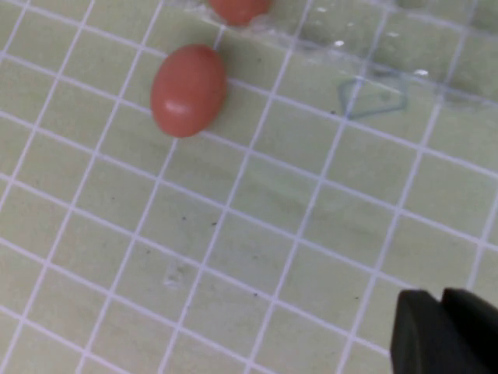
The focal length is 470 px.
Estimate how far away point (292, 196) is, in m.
0.294
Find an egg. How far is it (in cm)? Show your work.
Position in the image: (189, 86)
Endpoints: (167, 133), (210, 48)
Apparent size = √((210 − 167)² + (133 − 48)²) = 95 px
Real size ≈ 5.7 cm
Distance from the camera = focal length × real size / apparent size = 470 × 5.7 / 95 = 28.2 cm
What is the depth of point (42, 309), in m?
0.309
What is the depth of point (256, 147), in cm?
30.1
